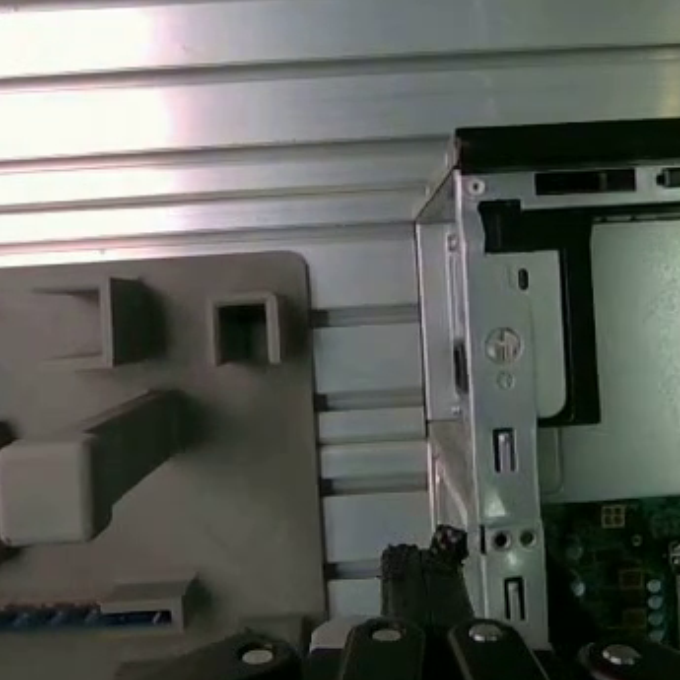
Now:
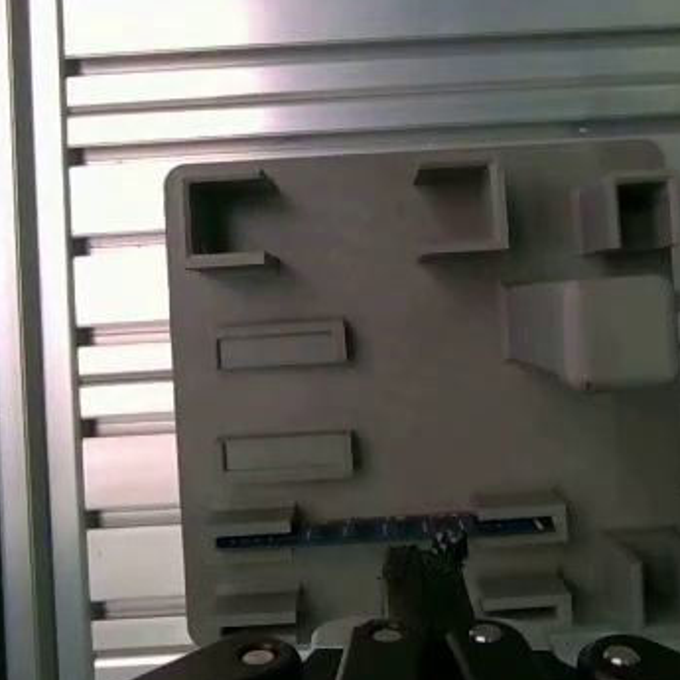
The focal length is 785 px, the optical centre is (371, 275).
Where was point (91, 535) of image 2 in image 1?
out of view
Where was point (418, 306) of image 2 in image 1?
[70, 409]
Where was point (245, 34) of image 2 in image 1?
out of view
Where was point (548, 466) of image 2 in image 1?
[192, 557]
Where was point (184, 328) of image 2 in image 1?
out of view
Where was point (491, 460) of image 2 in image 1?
[138, 551]
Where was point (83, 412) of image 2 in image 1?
out of view
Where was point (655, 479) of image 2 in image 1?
[293, 570]
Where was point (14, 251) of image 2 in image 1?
out of view
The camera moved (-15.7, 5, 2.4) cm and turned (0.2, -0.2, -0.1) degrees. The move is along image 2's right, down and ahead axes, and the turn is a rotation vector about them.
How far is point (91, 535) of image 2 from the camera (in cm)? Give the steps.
Same point in image 1: out of view, so can't triangulate
Estimated depth ≈ 33.8 cm
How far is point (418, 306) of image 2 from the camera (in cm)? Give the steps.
Same point in image 1: (70, 409)
Lens distortion: small
With the camera's turn undone = (70, 409) rotated by (-0.2, 0.2, 0.1) degrees = (73, 411)
Disparity in x = 73 − 418 = -345 px
Pixels from centre = 73 − 371 = -298 px
Depth = (focal length × move right − pixels from centre × move ahead) / disparity = (785 × (-15.7) − (-298) × 2.4) / (-345) = (-12324.5 − (-715.2)) / (-345) = -11609.3 / (-345) = 33.7 cm
